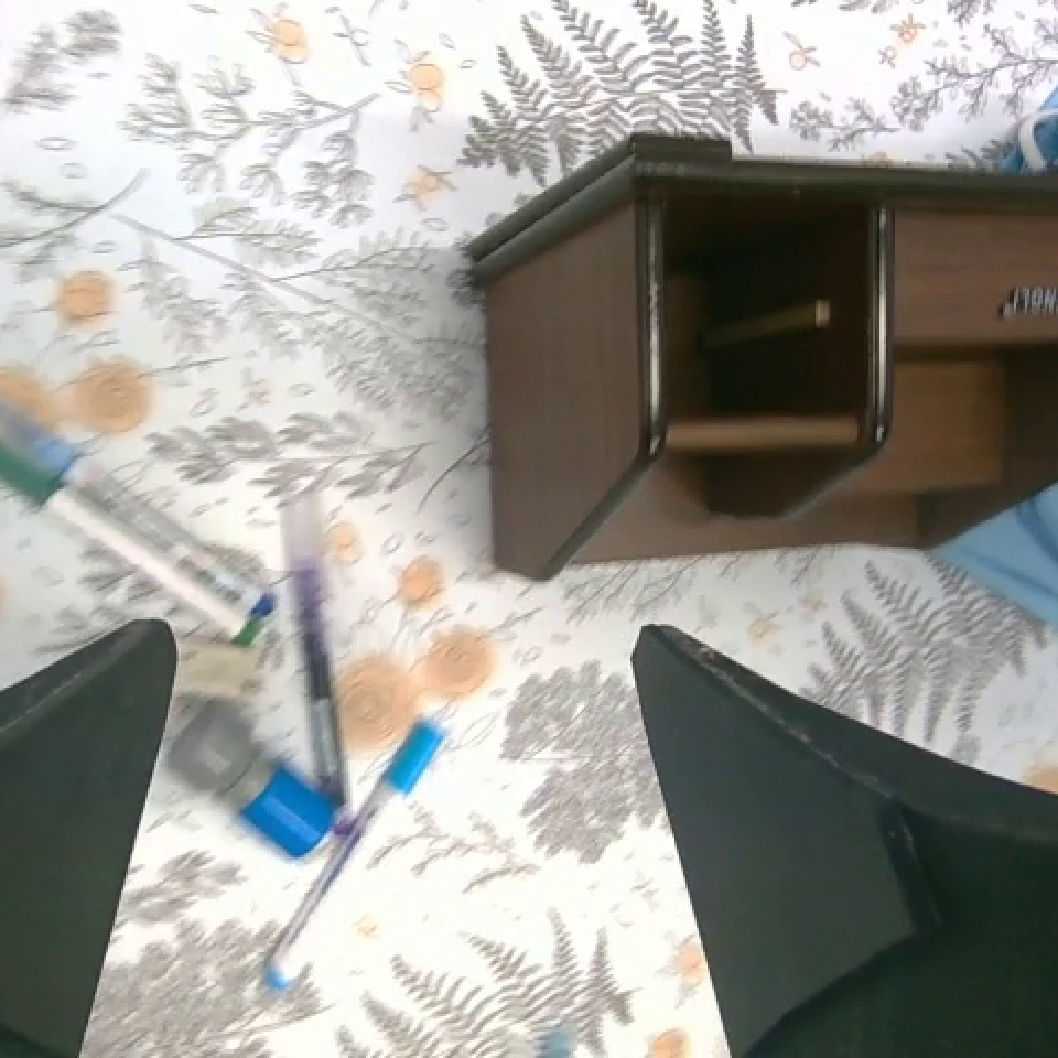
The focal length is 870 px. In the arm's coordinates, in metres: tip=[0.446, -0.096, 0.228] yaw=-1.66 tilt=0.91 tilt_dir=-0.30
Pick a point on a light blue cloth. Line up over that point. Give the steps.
Light blue cloth: pixel (1056, 552)
Where the gripper would land: (279, 585)
Error right in the picture ~ 0.377 m
Error up in the picture ~ 0.014 m
Picture right, in the arm's axes = (cos(yaw), sin(yaw)) = (cos(-1.66), sin(-1.66)) = (-0.089, -0.996)
Picture up, in the arm's axes = (-sin(yaw), cos(yaw)) = (0.996, -0.089)
Move = error right * picture right + error up * picture up = 0.377 * (-0.089, -0.996) + 0.014 * (0.996, -0.089) = (-0.020, -0.377) m
Goal = tip + move = (0.446, -0.096) + (-0.020, -0.377) = (0.426, -0.473) m
Length of the move = sqrt((-0.020)**2 + (-0.377)**2) = 0.378 m
Lined up before moving (within 0.02 m)? 0.378 >= 0.02, so no
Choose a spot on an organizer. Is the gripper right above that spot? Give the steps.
Organizer: pixel (748, 353)
Where the gripper would land: (279, 585)
Error right in the picture ~ 0.160 m
Error up in the picture ~ 0.086 m
Picture right, in the arm's axes = (cos(yaw), sin(yaw)) = (cos(-1.66), sin(-1.66)) = (-0.089, -0.996)
Picture up, in the arm's axes = (-sin(yaw), cos(yaw)) = (0.996, -0.089)
Move = error right * picture right + error up * picture up = 0.160 * (-0.089, -0.996) + 0.086 * (0.996, -0.089) = (0.071, -0.167) m
Goal = tip + move = (0.446, -0.096) + (0.071, -0.167) = (0.517, -0.263) m
Length of the move = sqrt(0.071**2 + (-0.167)**2) = 0.181 m
Lined up (within 0.02 m)? 0.181 >= 0.02, so no
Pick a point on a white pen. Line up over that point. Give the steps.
White pen: pixel (287, 959)
Where the gripper would land: (279, 585)
Error right in the picture ~ 0.004 m
Error up in the picture ~ -0.152 m
Picture right, in the arm's axes = (cos(yaw), sin(yaw)) = (cos(-1.66), sin(-1.66)) = (-0.089, -0.996)
Picture up, in the arm's axes = (-sin(yaw), cos(yaw)) = (0.996, -0.089)
Move = error right * picture right + error up * picture up = 0.004 * (-0.089, -0.996) + (-0.152) * (0.996, -0.089) = (-0.152, 0.010) m
Goal = tip + move = (0.446, -0.096) + (-0.152, 0.010) = (0.294, -0.086) m
Length of the move = sqrt((-0.152)**2 + 0.010**2) = 0.152 m
Lined up before moving (within 0.02 m)? 0.152 >= 0.02, so no
